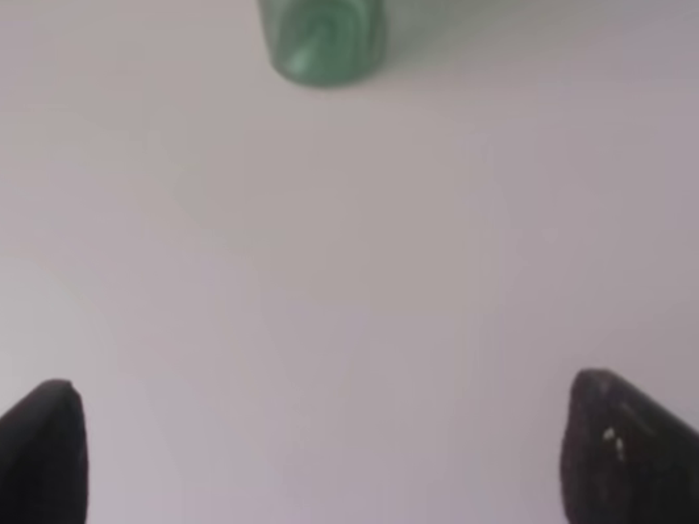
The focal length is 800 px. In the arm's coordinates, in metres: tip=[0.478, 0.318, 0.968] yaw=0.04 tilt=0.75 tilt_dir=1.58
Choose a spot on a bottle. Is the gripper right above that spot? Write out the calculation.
Bottle: pixel (325, 33)
Where the gripper would land: (287, 465)
Gap right in the picture ≈ 0.019 m
Gap up in the picture ≈ 0.184 m
Picture right, in the arm's axes = (cos(yaw), sin(yaw)) = (cos(0.04), sin(0.04)) = (0.999, 0.040)
Picture up, in the arm's axes = (-sin(yaw), cos(yaw)) = (-0.040, 0.999)
Move = gap right * picture right + gap up * picture up = 0.019 * (0.999, 0.040) + 0.184 * (-0.040, 0.999) = (0.012, 0.185) m
Target = tip + move = (0.478, 0.318) + (0.012, 0.185) = (0.490, 0.503) m
Distance to move = sqrt(0.012^2 + 0.185^2) = 0.185 m
Lined up (within 0.02 m)? 0.185 >= 0.02, so no
